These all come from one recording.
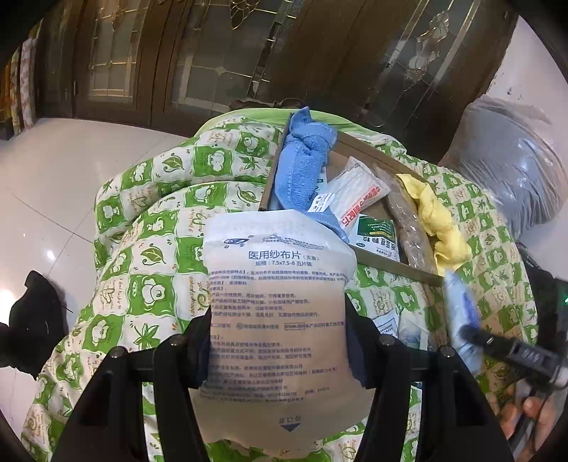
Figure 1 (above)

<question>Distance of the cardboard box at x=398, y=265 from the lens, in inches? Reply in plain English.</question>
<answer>From where the picture was taken, the cardboard box at x=398, y=265 is about 9.0 inches away.</answer>
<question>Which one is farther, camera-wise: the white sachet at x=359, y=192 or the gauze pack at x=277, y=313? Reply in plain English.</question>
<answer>Of the pair the white sachet at x=359, y=192 and the gauze pack at x=277, y=313, the one farther out is the white sachet.</answer>
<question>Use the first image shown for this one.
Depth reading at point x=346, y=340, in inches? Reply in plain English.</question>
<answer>The camera is separated from point x=346, y=340 by 3.6 inches.</answer>
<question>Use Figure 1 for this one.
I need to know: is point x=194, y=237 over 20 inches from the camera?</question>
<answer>No.</answer>
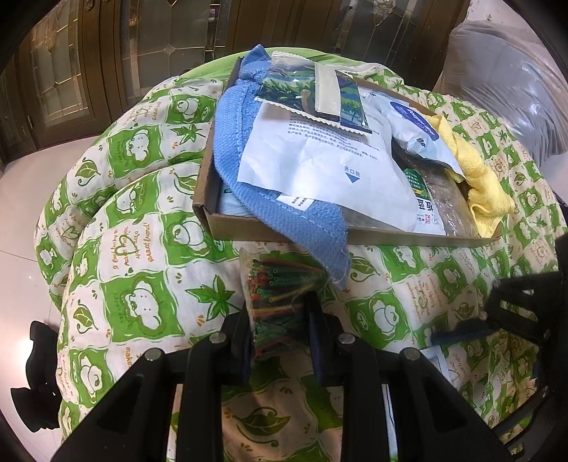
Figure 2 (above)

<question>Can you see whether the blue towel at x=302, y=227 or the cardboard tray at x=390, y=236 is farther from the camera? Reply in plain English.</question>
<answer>In terms of distance to the camera, between the blue towel at x=302, y=227 and the cardboard tray at x=390, y=236 the larger belongs to the cardboard tray.</answer>
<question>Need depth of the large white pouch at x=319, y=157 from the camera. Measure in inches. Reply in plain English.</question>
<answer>The distance between the camera and the large white pouch at x=319, y=157 comes out to 4.2 inches.</answer>
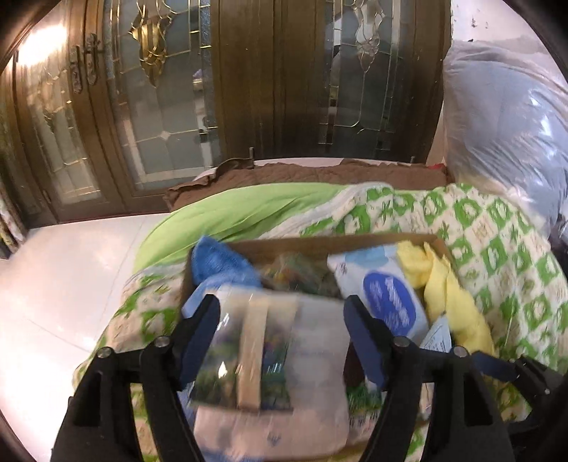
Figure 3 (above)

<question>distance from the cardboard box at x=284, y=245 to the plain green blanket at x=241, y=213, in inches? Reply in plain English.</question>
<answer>Straight-line distance, the cardboard box at x=284, y=245 to the plain green blanket at x=241, y=213: 2.5 inches.</answer>
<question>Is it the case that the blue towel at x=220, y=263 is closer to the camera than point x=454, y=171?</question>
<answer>Yes.</answer>
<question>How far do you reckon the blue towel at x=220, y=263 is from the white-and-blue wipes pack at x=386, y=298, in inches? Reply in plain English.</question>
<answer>The actual distance between the blue towel at x=220, y=263 and the white-and-blue wipes pack at x=386, y=298 is close to 6.0 inches.</answer>
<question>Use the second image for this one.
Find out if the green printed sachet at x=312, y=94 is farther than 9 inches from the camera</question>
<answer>No.</answer>
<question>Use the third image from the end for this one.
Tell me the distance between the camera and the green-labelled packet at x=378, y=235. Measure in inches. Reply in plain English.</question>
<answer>The camera sees the green-labelled packet at x=378, y=235 at a depth of 9.3 inches.</answer>
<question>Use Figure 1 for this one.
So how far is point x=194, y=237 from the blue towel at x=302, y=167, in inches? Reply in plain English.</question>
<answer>A string stretched from point x=194, y=237 to the blue towel at x=302, y=167 would measure 4.8 inches.</answer>
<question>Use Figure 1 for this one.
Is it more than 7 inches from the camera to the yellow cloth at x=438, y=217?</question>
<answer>Yes.</answer>
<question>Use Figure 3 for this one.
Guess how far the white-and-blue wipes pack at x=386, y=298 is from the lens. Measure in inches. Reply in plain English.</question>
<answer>The depth of the white-and-blue wipes pack at x=386, y=298 is 6.7 inches.</answer>
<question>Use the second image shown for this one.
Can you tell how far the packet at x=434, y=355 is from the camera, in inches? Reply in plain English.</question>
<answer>The packet at x=434, y=355 sits 4.5 inches from the camera.</answer>
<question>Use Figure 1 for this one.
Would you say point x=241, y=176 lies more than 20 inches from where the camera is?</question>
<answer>No.</answer>
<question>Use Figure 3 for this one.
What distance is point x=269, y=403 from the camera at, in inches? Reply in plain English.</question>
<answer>The image puts point x=269, y=403 at a depth of 4.6 inches.</answer>
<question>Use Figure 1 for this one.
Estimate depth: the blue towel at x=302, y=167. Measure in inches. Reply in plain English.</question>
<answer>The blue towel at x=302, y=167 appears at a camera distance of 8.2 inches.</answer>
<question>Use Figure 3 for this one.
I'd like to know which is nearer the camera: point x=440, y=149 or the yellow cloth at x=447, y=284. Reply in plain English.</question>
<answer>Between point x=440, y=149 and the yellow cloth at x=447, y=284, the lens is nearest to the yellow cloth at x=447, y=284.</answer>
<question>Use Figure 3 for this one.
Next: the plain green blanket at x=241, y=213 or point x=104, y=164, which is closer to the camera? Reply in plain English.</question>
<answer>Comparing the plain green blanket at x=241, y=213 and point x=104, y=164, the smaller distance from the camera belongs to the plain green blanket at x=241, y=213.</answer>
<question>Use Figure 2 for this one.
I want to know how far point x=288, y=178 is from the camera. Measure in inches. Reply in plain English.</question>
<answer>Point x=288, y=178 sits 4.0 inches from the camera.</answer>
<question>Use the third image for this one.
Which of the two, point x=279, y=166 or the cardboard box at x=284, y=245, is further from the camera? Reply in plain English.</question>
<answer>From the camera's viewpoint, the farther of point x=279, y=166 and the cardboard box at x=284, y=245 is point x=279, y=166.</answer>
